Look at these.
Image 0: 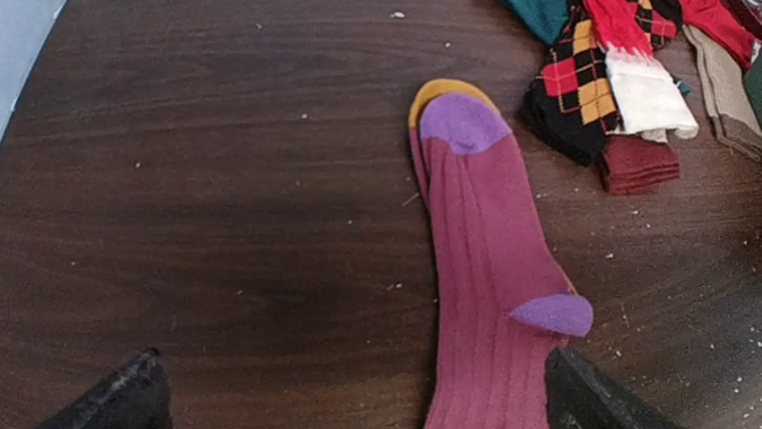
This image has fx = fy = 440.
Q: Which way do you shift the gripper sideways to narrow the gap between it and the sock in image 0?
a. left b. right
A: b
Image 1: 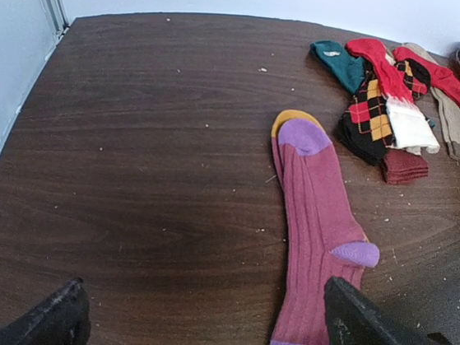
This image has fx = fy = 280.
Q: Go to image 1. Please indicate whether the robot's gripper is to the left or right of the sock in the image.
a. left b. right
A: a
